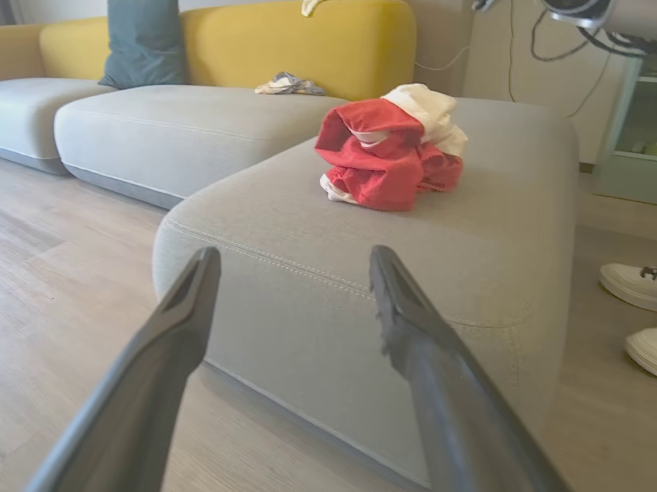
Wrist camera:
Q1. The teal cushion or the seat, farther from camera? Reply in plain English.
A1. The teal cushion, it's more distant.

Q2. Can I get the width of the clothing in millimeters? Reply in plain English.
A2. Around 205 mm across.

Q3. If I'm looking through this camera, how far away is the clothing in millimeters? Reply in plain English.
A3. Estimated at 500 mm.

